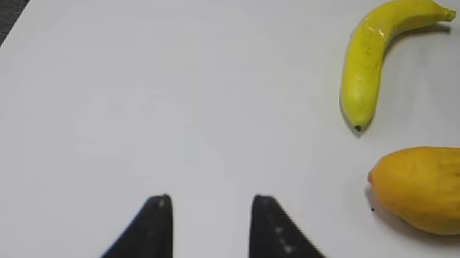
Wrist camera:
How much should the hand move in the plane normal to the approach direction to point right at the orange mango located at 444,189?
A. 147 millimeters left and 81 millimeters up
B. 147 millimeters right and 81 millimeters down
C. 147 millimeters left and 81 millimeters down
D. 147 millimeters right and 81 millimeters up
B.
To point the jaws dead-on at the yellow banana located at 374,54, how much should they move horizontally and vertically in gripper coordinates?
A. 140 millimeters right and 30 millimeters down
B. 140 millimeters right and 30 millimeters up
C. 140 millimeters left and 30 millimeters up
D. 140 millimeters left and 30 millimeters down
A.
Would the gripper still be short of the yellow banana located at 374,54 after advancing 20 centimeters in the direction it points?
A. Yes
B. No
A.
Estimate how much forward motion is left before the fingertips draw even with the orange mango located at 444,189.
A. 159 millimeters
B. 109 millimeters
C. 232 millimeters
A.
